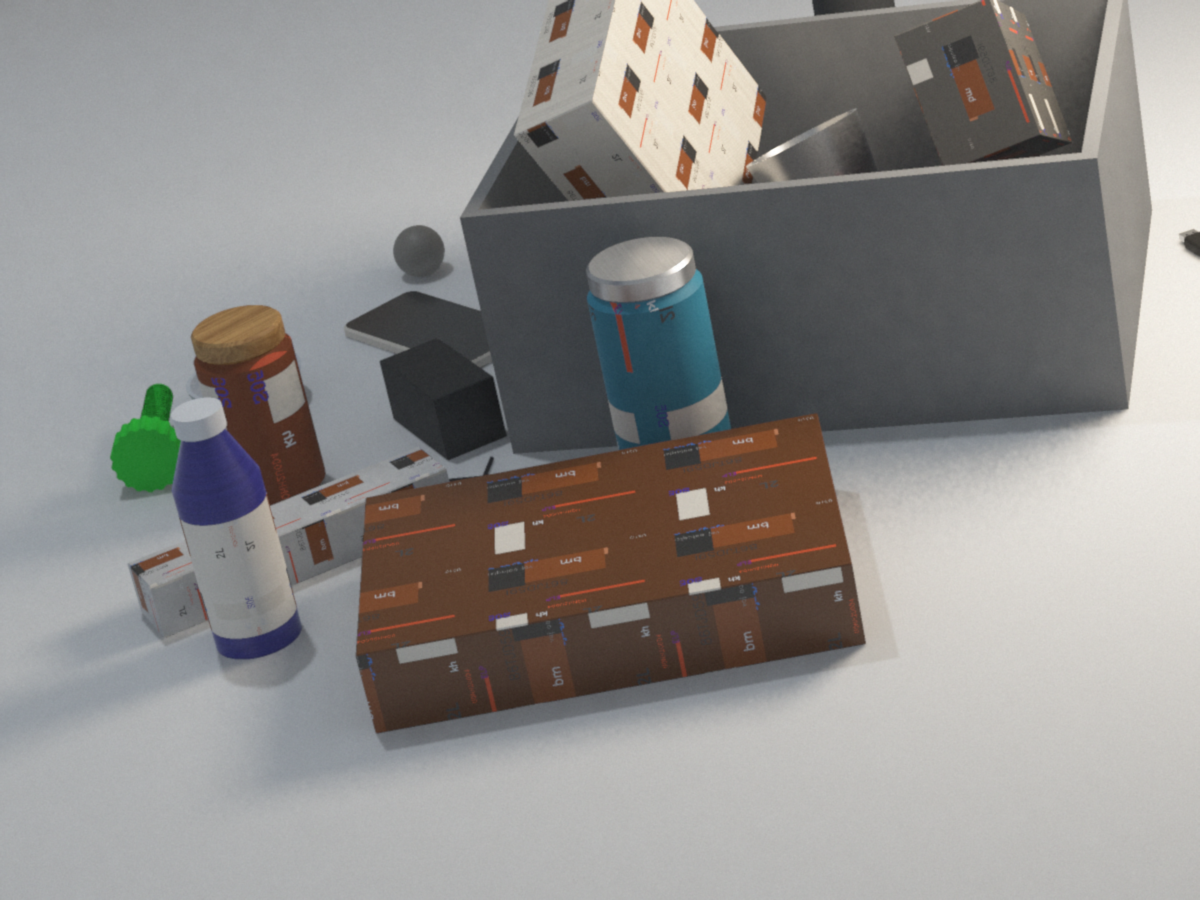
For this image, determine the depth of pixel 385,58. [m] 2.78
Guess how far the bottle at 231,537 is from the lens. [m] 1.81
I'd like to know which is nearer the camera: the phone at 422,326 or the box at 603,574. box
Estimate the camera's range to the jar at 260,395. [m] 1.98
Tell me how far into the scene pixel 366,674 sits, measured from the camera. [m] 1.73
Which is closest to the camera between pixel 424,893 and pixel 378,440? pixel 424,893
From the camera's point of view, is pixel 709,453 more than 1 m away? Yes.
